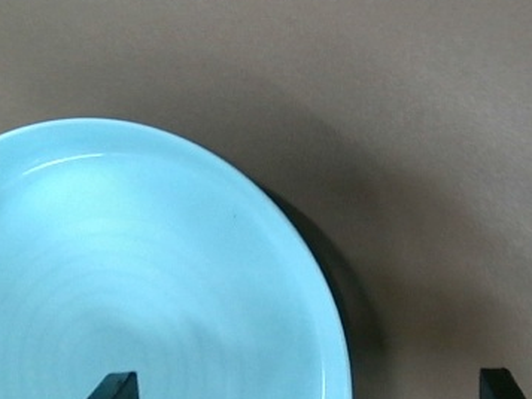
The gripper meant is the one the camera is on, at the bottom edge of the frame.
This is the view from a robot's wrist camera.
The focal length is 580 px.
**Question:** From the jaws, how far left or right is the plate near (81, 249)? Reply in plain English.
**Answer:** About 0.089 m left.

**Question:** In the picture from the camera on the wrist, what's the up/down difference between the plate and the gripper's direction line? Reply in plain English.
**Answer:** Moving 0.024 m up aligns it.

